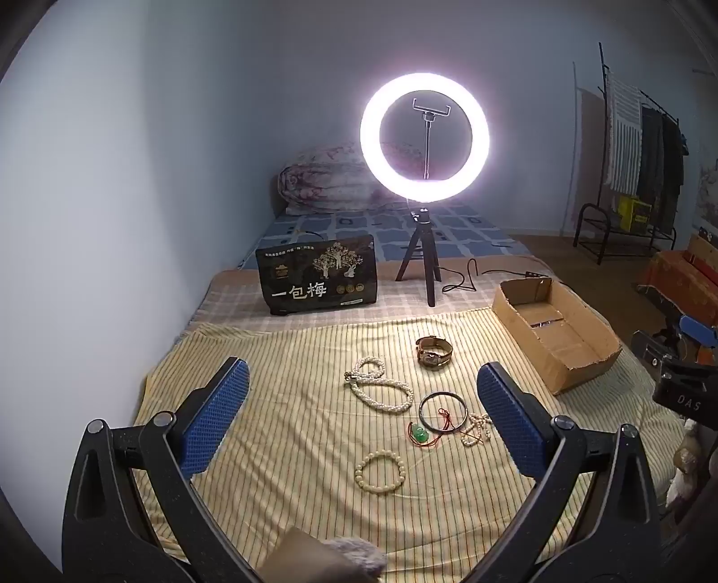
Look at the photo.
Point [309, 419] appears at a camera distance of 0.35 m.
The photo places point [359, 167] at a depth of 1.21 m.
The camera is separated from point [506, 162] by 1.66 m.
The distance from point [359, 167] to point [264, 295] is 0.89 m.
The depth of point [493, 95] is 1.41 m.
Looking at point [355, 309] and point [300, 105], the camera sits closer to point [355, 309].
The estimated distance from point [493, 95] to point [506, 162] is 0.50 m.
